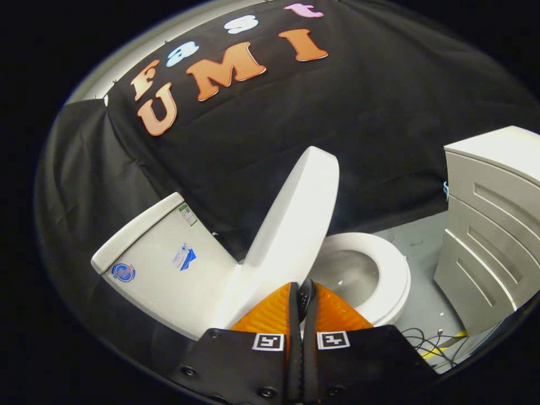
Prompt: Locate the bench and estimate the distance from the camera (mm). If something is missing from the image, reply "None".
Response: None

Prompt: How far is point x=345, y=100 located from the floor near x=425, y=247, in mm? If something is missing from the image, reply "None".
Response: approximately 1076 mm

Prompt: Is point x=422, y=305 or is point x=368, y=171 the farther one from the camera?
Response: point x=368, y=171

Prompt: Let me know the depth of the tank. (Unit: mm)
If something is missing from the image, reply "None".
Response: approximately 392 mm

